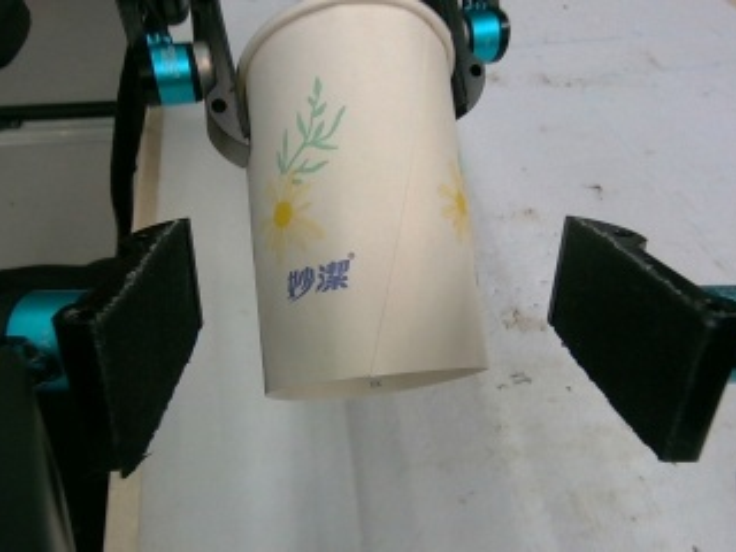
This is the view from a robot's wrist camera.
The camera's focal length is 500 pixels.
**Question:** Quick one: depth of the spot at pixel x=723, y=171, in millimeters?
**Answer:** 323 millimeters

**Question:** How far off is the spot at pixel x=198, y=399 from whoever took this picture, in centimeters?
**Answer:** 20.8 centimeters

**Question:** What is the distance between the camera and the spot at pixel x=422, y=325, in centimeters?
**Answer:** 9.3 centimeters

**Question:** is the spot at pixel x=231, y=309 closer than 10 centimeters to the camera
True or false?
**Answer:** false

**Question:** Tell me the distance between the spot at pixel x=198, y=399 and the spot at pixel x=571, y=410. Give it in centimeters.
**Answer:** 15.8 centimeters

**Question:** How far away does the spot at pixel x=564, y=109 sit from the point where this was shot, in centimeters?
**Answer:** 35.7 centimeters

